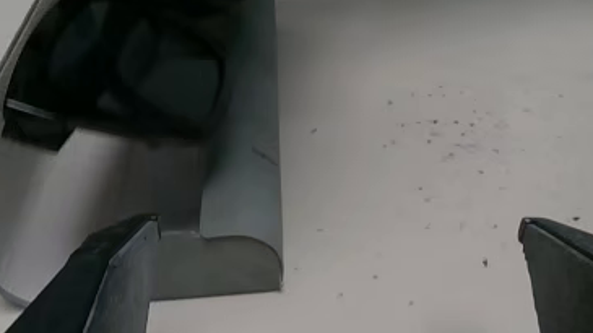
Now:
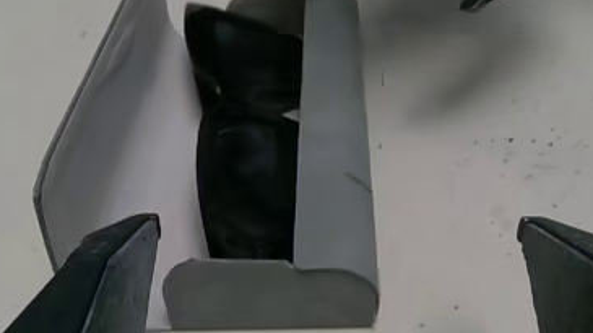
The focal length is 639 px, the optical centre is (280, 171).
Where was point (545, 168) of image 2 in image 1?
[465, 147]
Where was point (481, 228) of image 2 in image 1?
[403, 204]
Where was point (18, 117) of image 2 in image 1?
out of view
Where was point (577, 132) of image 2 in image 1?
[498, 113]
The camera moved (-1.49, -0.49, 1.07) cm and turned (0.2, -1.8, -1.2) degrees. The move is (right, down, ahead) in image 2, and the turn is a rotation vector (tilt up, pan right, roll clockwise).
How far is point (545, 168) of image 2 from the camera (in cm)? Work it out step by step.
Match in image 1: (465, 147)
Lens distortion: small
With the camera's turn undone = (465, 147) rotated by (-0.2, 1.8, 1.2) degrees = (487, 153)
Shift in x = 487 − 545 = -58 px
Pixels from centre = 487 − 280 = 207 px
Depth = (focal length × move right − pixels from centre × move ahead) / shift = (639 × (-1.49) − 207 × 1.07) / (-58) = (-952.11 − 221.49) / (-58) = -1173.6 / (-58) = 20.2 cm
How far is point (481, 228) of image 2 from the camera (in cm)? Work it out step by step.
Match in image 1: (403, 204)
Lens distortion: small
With the camera's turn undone = (403, 204) rotated by (-0.2, 1.8, 1.2) degrees = (423, 209)
Shift in x = 423 − 481 = -58 px
Pixels from centre = 423 − 280 = 143 px
Depth = (focal length × move right − pixels from centre × move ahead) / shift = (639 × (-1.49) − 143 × 1.07) / (-58) = (-952.11 − 153.01) / (-58) = -1105.12 / (-58) = 19.1 cm
